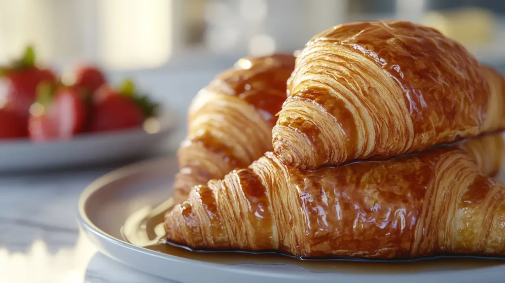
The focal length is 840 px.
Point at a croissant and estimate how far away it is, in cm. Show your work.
Pixel: (232, 121)
Opposite edges: (174, 199), (281, 53)
Size in the image = sqrt((281 - 174)^2 + (199 - 53)^2) = 181 px
Actual size ≈ 9.0 cm
Depth = focal length * actual size / size in the image = 840 * 9.0 / 181 = 41.8 cm
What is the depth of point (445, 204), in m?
0.373
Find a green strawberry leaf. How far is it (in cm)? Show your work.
Pixel: (139, 98)
Opposite edges: (122, 83), (155, 115)
Size in the image = sqrt((155 - 122)^2 + (115 - 83)^2) = 46 px
Actual size ≈ 3.4 cm
Depth = focal length * actual size / size in the image = 840 * 3.4 / 46 = 62.1 cm
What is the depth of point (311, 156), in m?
0.362
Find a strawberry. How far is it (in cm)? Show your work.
Pixel: (119, 108)
Opposite edges: (91, 113), (155, 104)
Size in the image = sqrt((155 - 91)^2 + (113 - 104)^2) = 65 px
Actual size ≈ 4.5 cm
Depth = focal length * actual size / size in the image = 840 * 4.5 / 65 = 58.2 cm
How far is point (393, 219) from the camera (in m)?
0.369
